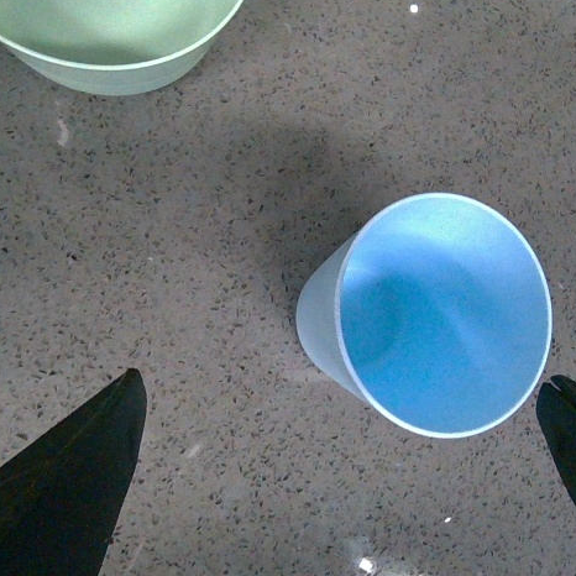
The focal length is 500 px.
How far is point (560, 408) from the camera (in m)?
0.094
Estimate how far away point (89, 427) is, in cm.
8.0
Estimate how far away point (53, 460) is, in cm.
7.2
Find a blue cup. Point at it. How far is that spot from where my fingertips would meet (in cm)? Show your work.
Where the fingertips would meet: at (336, 390), depth ≈ 10.2 cm
Blue cup: at (455, 347), depth ≈ 19.4 cm
Ahead = object depth - fingertip depth = 19.4 - 10.2 = 9.2 cm
Right of the fingertips ≈ 5.5 cm
Down from the fingertips ≈ 0.3 cm
Distance = √(ahead² + right² + down²) = √(9.2² + 5.5² + 0.3²) = 10.7 cm
